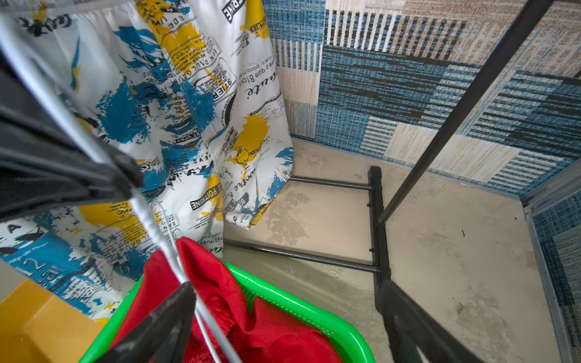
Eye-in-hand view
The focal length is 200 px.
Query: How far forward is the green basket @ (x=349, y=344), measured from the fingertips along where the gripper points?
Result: 0.094 m.
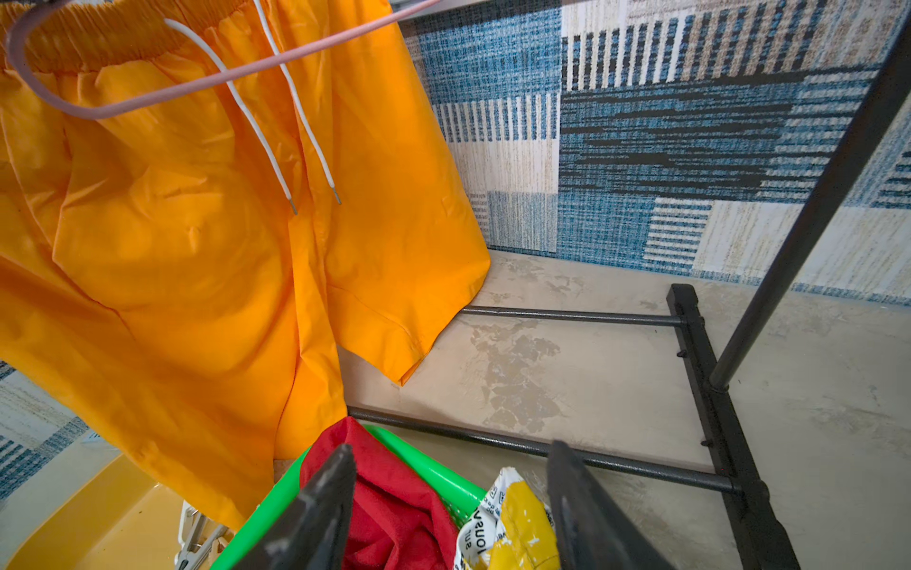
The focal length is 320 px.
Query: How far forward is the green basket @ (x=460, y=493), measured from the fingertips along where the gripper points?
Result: 0.093 m.
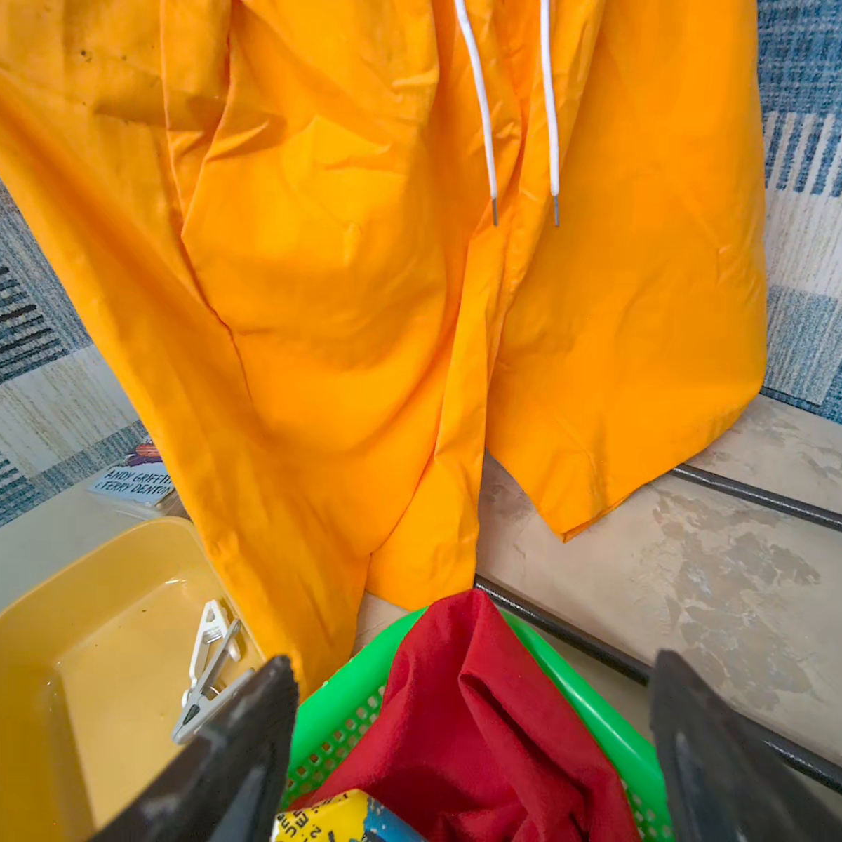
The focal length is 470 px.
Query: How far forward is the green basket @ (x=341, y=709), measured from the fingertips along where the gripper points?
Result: 0.099 m.
